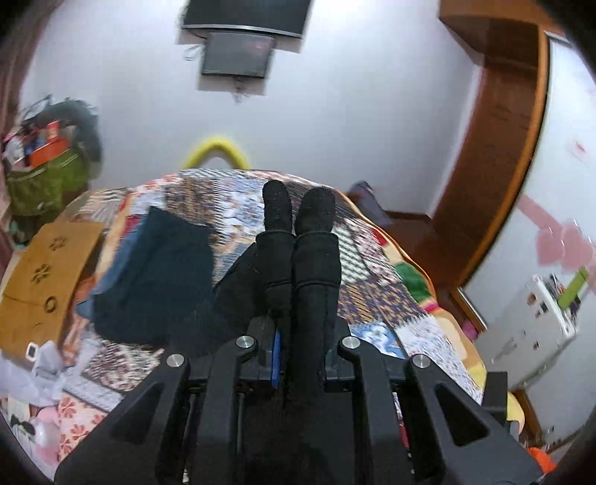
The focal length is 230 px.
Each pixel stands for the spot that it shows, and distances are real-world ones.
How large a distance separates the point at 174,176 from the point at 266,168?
0.925 metres

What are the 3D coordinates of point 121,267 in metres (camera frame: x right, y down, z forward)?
(-0.373, 0.057, 0.373)

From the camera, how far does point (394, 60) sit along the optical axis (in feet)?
3.842

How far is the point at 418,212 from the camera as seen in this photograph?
87.24 inches

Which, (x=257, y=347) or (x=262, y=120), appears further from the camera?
(x=262, y=120)

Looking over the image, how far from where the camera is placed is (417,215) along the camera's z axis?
221.9 cm

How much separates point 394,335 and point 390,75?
170.8 centimetres

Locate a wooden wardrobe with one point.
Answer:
[495, 149]

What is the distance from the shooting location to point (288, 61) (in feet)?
3.545

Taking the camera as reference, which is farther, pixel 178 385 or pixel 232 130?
pixel 232 130

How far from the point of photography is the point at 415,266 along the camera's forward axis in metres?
0.558

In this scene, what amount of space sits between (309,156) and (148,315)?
1459mm

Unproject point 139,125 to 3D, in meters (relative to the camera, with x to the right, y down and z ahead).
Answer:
(-0.996, -0.721, 1.044)

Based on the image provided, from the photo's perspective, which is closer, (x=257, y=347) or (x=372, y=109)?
(x=257, y=347)

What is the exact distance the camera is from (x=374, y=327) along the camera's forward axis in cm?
41.7

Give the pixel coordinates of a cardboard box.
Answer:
[44,276]

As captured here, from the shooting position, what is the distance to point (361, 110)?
1.402 m

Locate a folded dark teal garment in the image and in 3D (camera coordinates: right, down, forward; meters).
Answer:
(167, 269), at (-0.275, 0.060, 0.423)

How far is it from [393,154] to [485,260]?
3.669ft

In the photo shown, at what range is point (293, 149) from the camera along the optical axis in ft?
4.855
